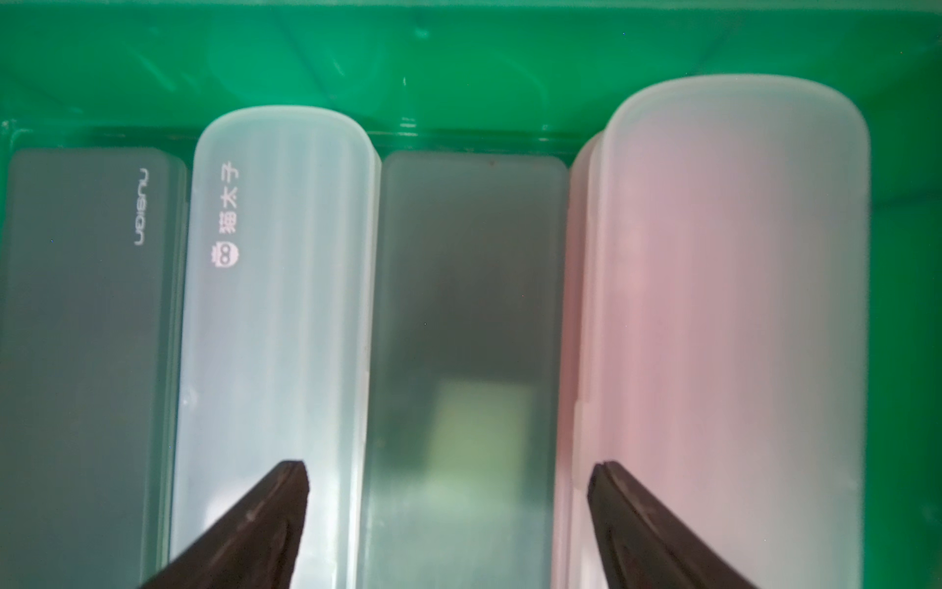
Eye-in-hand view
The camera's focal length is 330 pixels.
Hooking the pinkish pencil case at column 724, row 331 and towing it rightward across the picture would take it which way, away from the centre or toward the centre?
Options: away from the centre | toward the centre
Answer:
away from the centre
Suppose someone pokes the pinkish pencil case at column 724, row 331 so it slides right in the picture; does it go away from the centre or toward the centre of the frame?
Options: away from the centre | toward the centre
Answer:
away from the centre
